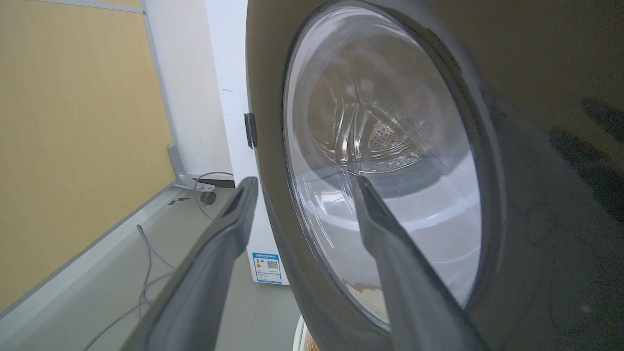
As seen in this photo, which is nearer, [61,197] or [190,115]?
[61,197]

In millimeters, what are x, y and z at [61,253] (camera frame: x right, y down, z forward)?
(-728, 241, 660)

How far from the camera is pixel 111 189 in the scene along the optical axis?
805 mm

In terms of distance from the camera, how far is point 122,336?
557 millimetres

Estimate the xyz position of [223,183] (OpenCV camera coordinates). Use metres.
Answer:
(-0.405, 0.057, 1.116)

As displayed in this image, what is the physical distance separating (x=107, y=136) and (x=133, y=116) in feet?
0.415

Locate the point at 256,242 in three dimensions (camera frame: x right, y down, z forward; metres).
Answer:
(-0.129, 0.174, 0.580)

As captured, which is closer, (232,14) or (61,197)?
(232,14)

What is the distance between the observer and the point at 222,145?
41.85 inches

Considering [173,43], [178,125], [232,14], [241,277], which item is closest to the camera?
[232,14]

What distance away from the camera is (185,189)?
3.818ft

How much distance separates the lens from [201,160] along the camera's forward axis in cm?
111.6

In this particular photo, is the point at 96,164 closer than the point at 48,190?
No

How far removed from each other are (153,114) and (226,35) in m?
0.748

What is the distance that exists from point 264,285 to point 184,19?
0.965 metres

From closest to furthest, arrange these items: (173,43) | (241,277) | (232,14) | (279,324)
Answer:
1. (232,14)
2. (279,324)
3. (241,277)
4. (173,43)

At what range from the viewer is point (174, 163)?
1.069m

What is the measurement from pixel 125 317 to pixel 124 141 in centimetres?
57.5

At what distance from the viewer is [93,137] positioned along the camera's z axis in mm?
730

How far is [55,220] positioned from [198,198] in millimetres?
503

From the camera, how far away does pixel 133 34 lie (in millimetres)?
821

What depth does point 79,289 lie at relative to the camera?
0.680 m

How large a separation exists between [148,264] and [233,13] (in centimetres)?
79.2
